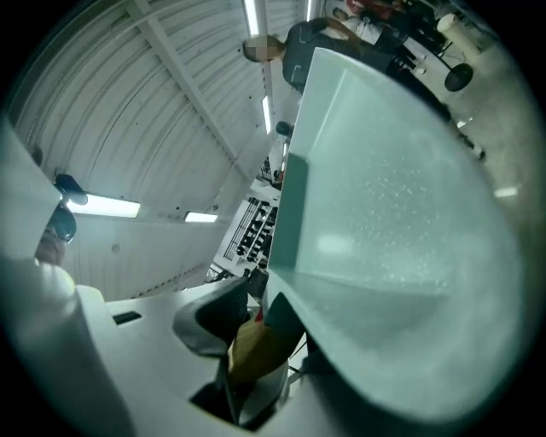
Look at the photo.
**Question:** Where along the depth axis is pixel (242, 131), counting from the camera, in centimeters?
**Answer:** 277.9

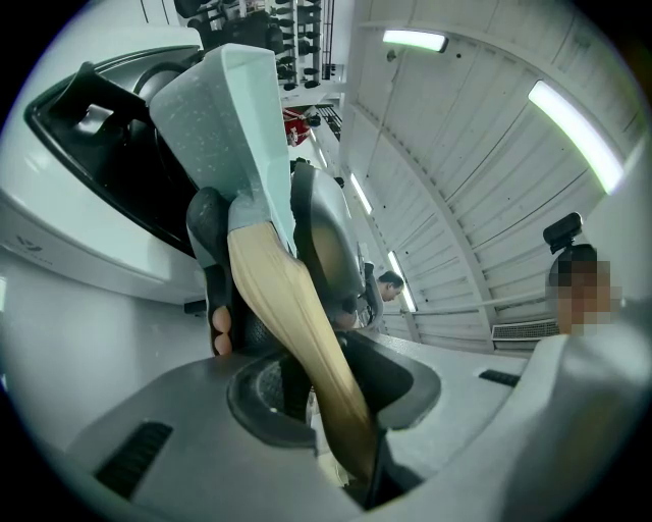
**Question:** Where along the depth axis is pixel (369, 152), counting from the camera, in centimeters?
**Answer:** 289.9

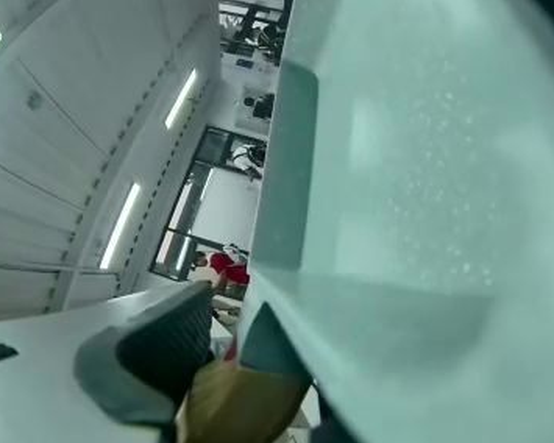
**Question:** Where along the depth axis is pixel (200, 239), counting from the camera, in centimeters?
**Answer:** 434.6

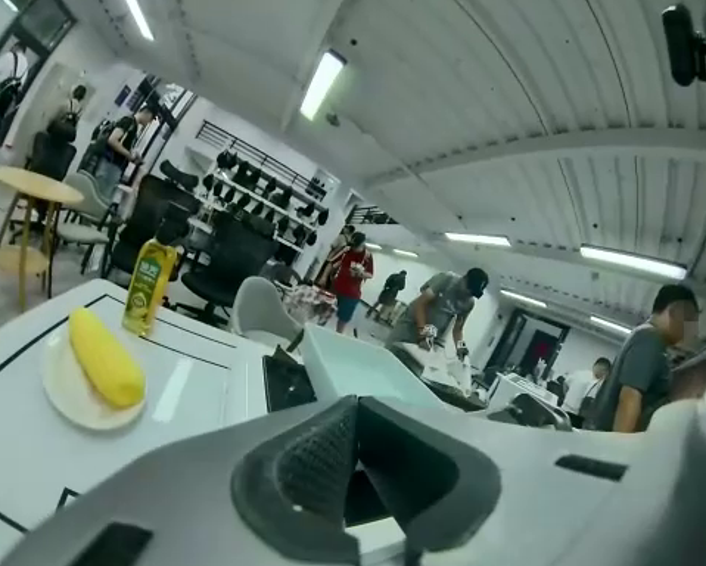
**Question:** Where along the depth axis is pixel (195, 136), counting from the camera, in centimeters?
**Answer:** 544.3

